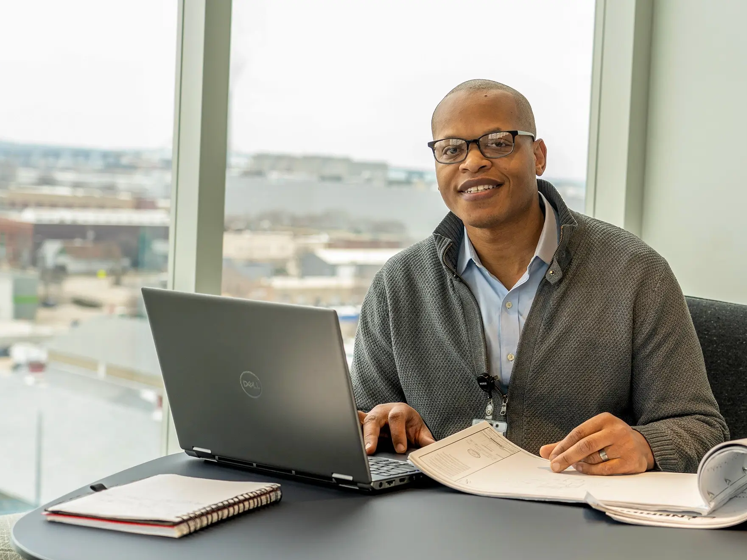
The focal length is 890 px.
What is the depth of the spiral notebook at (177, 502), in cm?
116.8
